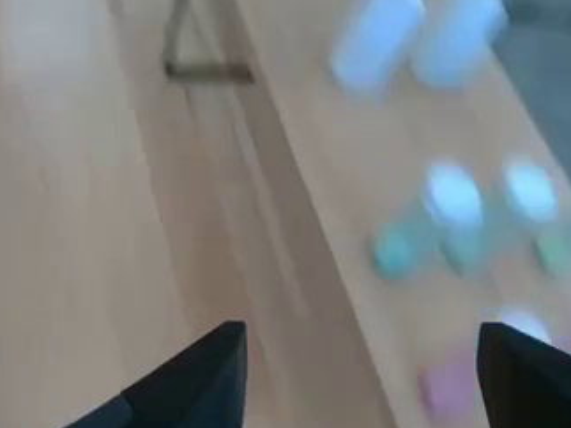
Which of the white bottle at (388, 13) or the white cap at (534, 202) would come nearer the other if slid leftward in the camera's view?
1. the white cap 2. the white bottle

1.

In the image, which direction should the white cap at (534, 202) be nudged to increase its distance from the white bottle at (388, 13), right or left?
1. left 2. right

2.

